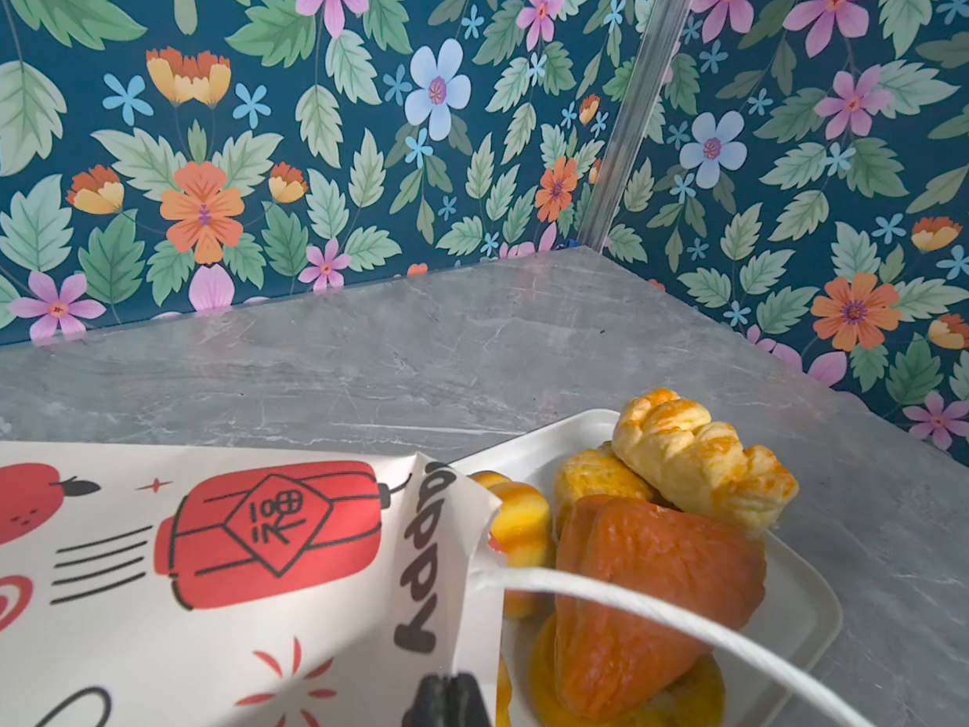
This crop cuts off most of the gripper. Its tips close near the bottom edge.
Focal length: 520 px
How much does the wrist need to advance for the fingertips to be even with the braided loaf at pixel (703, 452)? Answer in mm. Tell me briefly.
Approximately 212 mm.

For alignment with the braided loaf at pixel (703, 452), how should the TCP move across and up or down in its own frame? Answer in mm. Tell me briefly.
Move the gripper 157 mm right and 80 mm down.

